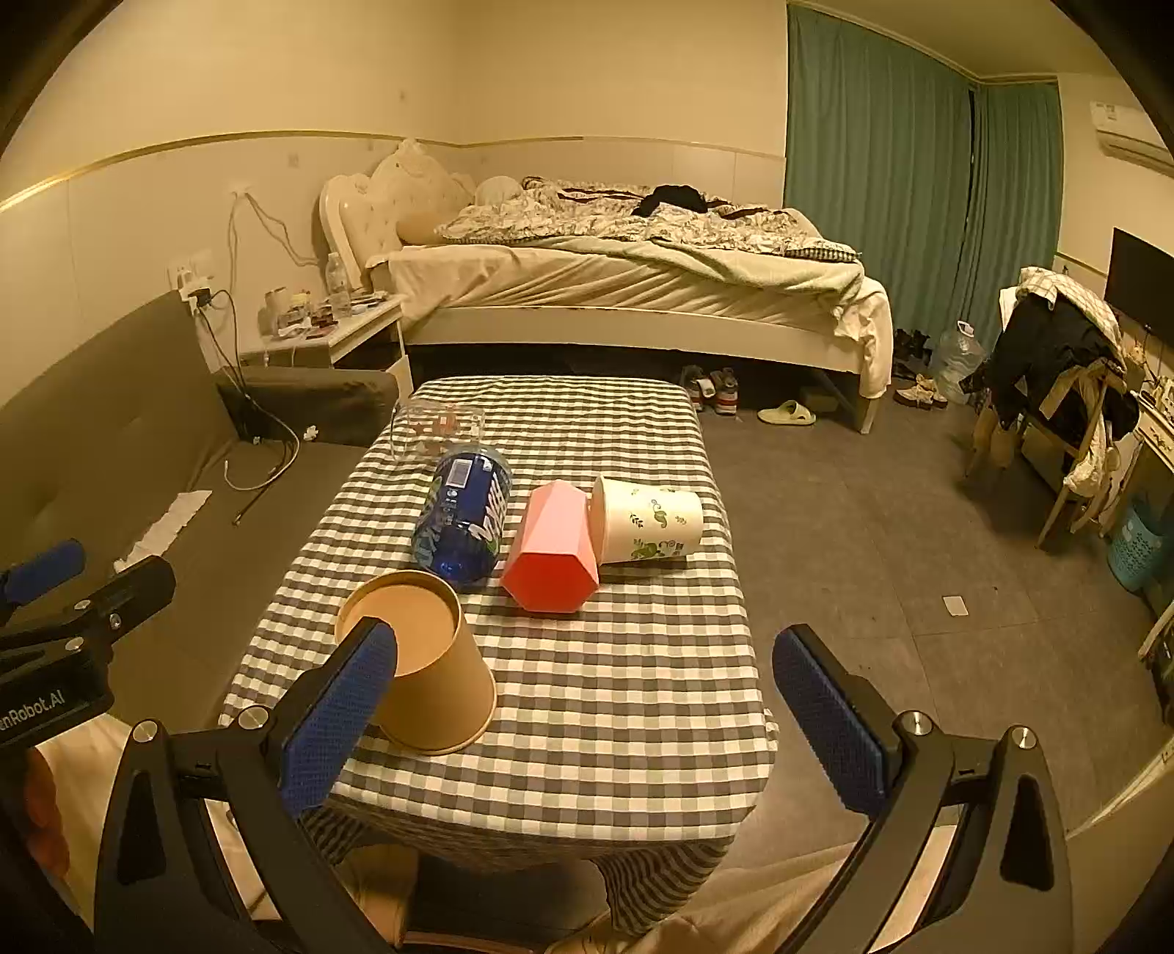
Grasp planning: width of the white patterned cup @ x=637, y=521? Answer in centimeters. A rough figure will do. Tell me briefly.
Best guess: 6 centimeters.
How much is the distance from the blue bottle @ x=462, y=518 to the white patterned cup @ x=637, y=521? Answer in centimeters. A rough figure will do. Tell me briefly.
~13 centimeters
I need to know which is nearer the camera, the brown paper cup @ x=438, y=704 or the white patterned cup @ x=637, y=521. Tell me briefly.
I'd say the brown paper cup.
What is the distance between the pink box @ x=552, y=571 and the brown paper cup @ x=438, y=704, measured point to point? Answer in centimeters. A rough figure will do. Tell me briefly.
About 12 centimeters.
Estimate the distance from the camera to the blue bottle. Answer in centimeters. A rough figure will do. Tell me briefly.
32 centimeters from the camera.
